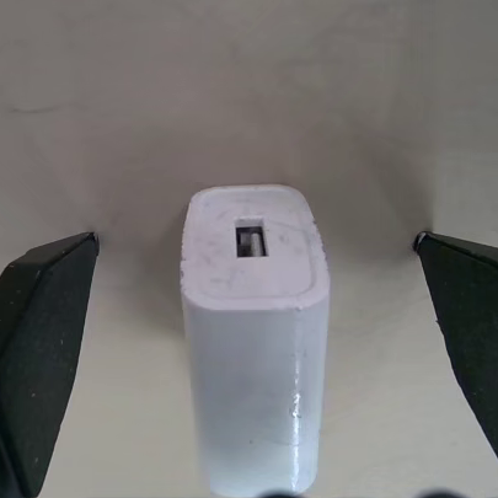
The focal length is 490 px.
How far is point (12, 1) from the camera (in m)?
0.08
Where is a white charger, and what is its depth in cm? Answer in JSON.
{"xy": [252, 371], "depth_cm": 8.0}
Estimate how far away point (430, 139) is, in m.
0.09
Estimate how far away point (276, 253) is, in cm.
8.2
